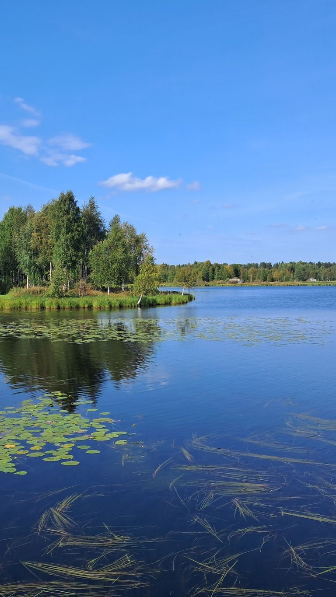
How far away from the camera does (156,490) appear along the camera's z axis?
21.5ft

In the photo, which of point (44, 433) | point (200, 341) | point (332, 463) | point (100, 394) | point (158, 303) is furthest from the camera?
point (158, 303)

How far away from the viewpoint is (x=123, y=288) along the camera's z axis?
66.9 m

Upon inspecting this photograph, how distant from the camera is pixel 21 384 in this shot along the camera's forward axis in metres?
13.8

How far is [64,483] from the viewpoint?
682cm

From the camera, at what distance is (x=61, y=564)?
4.88 meters

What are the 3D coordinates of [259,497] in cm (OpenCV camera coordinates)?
(143, 310, 635)

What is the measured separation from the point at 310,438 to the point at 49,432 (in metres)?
5.71

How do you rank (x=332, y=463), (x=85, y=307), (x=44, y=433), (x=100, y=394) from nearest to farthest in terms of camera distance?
(x=332, y=463) < (x=44, y=433) < (x=100, y=394) < (x=85, y=307)

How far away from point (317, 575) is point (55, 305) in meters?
44.3

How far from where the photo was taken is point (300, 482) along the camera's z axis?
6.82 meters

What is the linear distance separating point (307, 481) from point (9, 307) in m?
44.4

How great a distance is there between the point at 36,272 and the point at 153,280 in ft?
71.6

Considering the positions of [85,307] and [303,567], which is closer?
[303,567]

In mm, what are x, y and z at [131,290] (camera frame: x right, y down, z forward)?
(-5500, -1200, 62062)

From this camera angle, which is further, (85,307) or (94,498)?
(85,307)

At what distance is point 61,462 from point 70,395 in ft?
16.2

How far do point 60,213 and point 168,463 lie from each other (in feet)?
186

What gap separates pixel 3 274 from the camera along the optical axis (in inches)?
3034

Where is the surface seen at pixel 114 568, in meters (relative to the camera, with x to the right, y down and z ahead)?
(-0.63, 3.18, 4.80)

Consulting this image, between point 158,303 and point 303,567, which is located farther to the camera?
point 158,303

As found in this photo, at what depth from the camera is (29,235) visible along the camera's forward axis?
208 feet

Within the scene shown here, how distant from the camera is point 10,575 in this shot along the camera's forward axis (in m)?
4.70
